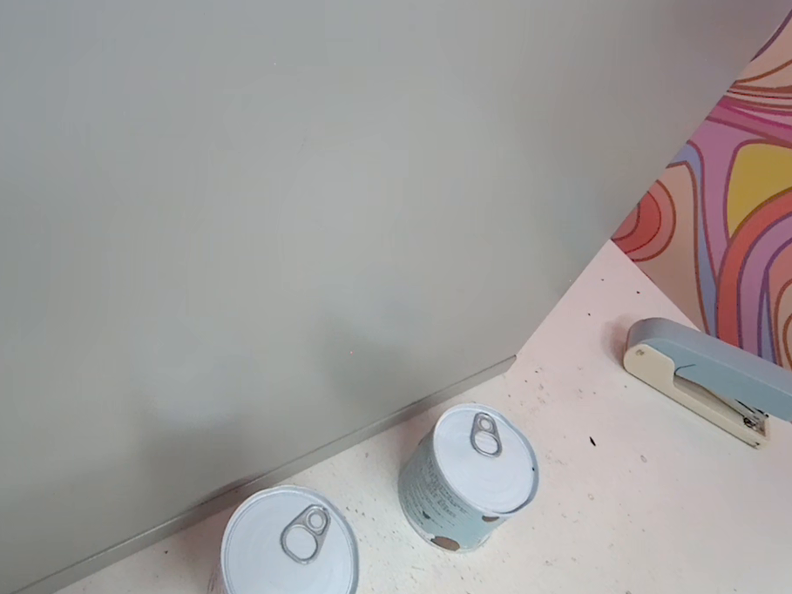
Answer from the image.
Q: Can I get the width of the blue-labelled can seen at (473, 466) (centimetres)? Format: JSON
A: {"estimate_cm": 9.3}
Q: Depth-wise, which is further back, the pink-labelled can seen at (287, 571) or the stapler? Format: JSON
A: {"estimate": "stapler"}
